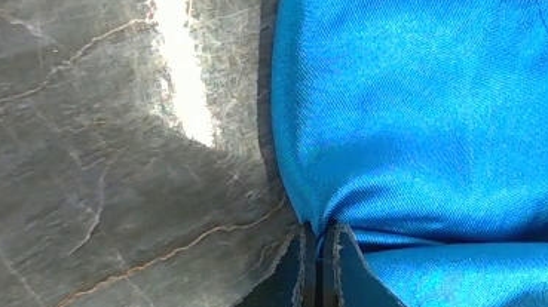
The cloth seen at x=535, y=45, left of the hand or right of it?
Right.
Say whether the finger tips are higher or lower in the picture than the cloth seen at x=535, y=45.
Lower.
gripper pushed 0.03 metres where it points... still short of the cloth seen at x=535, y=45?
Yes.
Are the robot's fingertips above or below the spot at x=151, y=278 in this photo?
Above.
